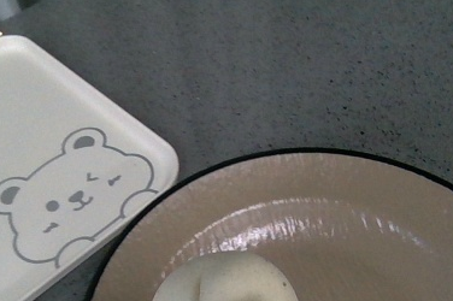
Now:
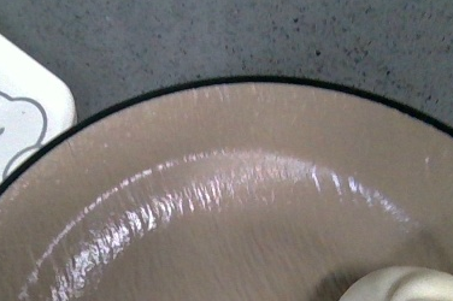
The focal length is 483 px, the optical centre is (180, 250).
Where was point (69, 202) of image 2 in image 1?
[187, 228]
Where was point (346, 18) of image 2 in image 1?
[384, 108]
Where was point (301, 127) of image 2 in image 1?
[355, 184]
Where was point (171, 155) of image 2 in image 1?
[260, 200]
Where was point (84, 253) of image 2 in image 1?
hidden
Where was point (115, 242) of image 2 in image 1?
hidden
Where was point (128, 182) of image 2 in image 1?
[229, 217]
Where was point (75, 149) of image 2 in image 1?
[194, 191]
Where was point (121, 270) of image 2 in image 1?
hidden
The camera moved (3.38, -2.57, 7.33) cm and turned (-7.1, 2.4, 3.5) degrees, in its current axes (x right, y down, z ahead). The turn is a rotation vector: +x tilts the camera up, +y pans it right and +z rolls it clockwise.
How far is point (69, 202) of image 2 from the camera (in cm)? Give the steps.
Match in image 1: (187, 228)
Lens distortion: small
Without the rotation = (187, 228) rotated by (7.1, -2.4, -3.5) degrees = (163, 168)
Shift in x = 163 − 69 = 94 px
Pixels from centre = 163 − 180 = -17 px
Depth = (focal length × move right − pixels from centre × move ahead) ÷ shift = (483 × 3.38 − (-17) × 7.33) ÷ 94 = (1632.54 − (-124.61)) ÷ 94 = 1757.15 ÷ 94 = 18.7 cm
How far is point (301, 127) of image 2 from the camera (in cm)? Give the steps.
Match in image 1: (355, 184)
Lens distortion: small
Without the rotation = (355, 184) rotated by (7.1, -2.4, -3.5) degrees = (330, 113)
Shift in x = 330 − 301 = 29 px
Pixels from centre = 330 − 180 = 150 px
Depth = (focal length × move right − pixels from centre × move ahead) ÷ shift = (483 × 3.38 − 150 × 7.33) ÷ 29 = (1632.54 − 1099.5) ÷ 29 = 533.04 ÷ 29 = 18.4 cm
